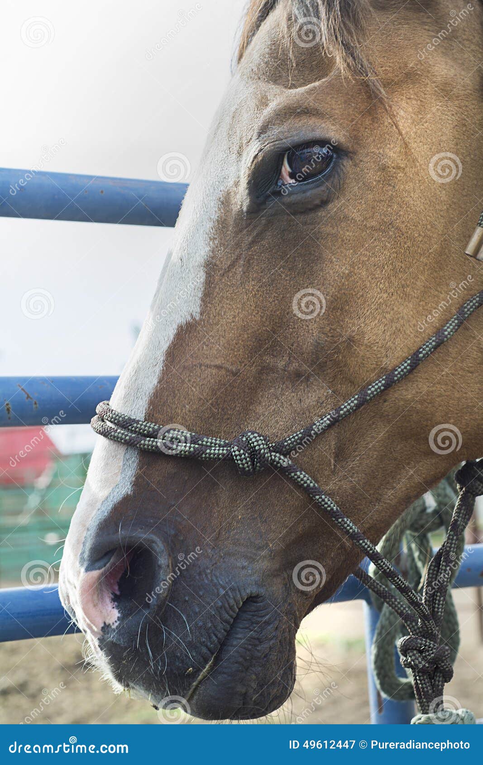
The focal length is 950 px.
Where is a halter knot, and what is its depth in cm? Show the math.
Position in the image: (425, 656)
Edge pixels: (397, 643), (452, 669)
Apparent size = √((452 − 397)² + (669 − 643)²) = 61 px
True size ≈ 4.0 cm
Distance from the camera = focal length × true size / apparent size = 950 × 4.0 / 61 = 62.3 cm
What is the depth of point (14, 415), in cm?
70.1
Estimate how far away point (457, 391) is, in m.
0.61
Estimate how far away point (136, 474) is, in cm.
58.0
